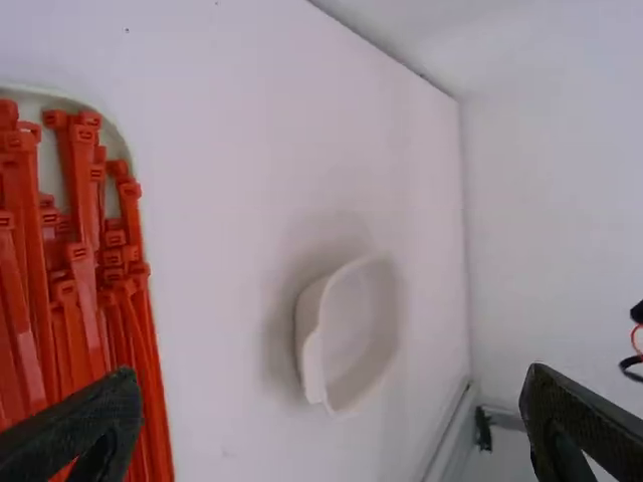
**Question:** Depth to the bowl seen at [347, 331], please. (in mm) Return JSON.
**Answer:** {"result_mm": 448}

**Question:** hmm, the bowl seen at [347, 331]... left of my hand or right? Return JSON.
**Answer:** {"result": "right"}

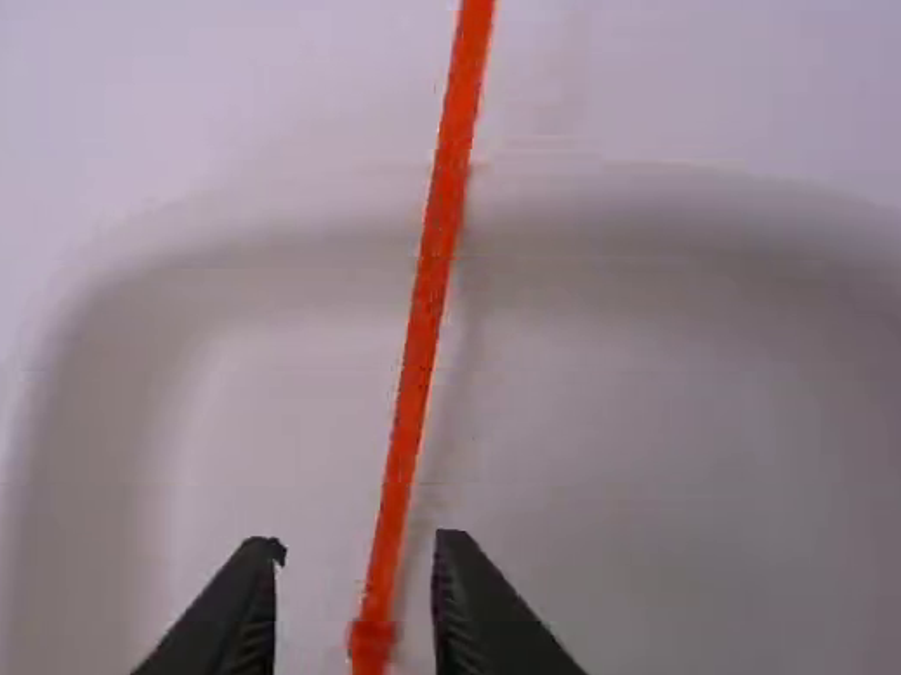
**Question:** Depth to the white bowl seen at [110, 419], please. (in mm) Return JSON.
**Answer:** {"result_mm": 174}

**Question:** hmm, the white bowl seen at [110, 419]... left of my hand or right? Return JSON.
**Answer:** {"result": "left"}

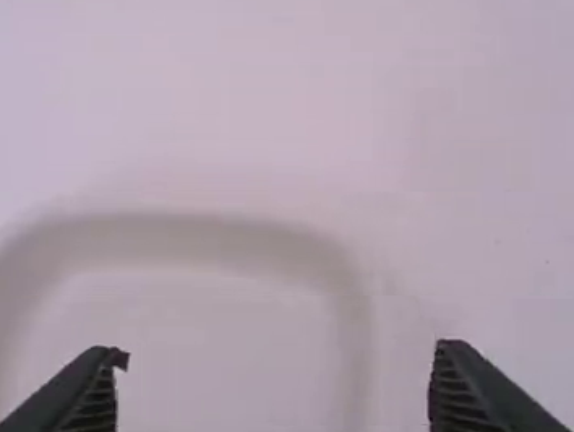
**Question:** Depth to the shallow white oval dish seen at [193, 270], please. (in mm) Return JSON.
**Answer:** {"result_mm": 321}

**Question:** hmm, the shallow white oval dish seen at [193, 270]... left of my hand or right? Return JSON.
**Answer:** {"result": "left"}

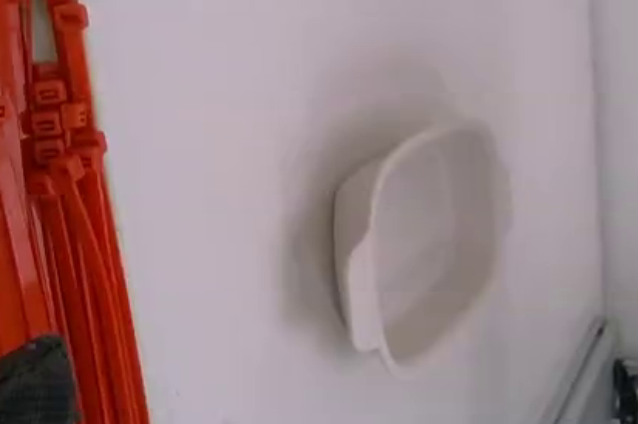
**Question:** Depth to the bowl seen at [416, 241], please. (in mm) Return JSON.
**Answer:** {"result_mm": 445}

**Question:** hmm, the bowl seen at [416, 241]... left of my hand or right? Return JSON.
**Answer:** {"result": "right"}

